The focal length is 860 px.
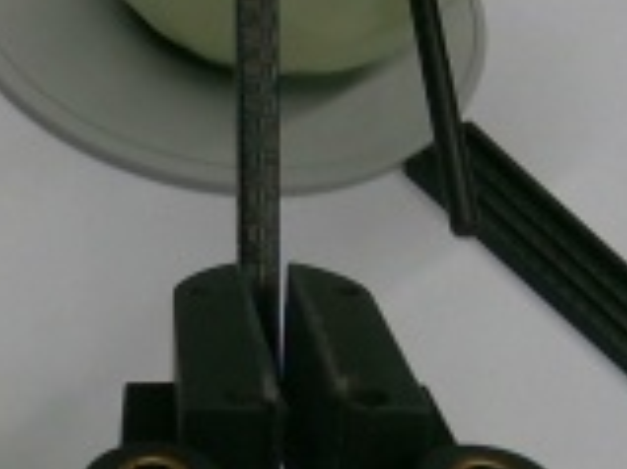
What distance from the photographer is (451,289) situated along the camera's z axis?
218 millimetres

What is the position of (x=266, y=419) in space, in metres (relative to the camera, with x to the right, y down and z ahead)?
(-0.004, 0.017, 0.076)

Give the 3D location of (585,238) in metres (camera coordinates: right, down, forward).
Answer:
(0.069, 0.002, 0.234)

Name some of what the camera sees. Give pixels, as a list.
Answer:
- thin black stick [258,45]

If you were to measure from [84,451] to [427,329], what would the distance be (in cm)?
8.6

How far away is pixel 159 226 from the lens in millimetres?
204

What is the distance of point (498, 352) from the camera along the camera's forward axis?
21.0cm

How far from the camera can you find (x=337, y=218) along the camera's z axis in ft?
0.72

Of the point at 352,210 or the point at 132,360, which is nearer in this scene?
the point at 132,360

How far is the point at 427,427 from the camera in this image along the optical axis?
0.251 ft

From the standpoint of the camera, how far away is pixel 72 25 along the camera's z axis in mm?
229

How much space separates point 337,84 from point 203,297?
155mm

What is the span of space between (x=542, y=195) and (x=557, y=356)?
4.6 cm

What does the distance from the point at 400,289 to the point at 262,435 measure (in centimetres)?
14.0

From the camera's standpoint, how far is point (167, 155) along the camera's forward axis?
21.2cm

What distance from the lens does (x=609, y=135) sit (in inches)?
10.44

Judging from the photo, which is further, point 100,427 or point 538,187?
point 538,187

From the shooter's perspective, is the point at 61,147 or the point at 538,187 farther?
the point at 538,187
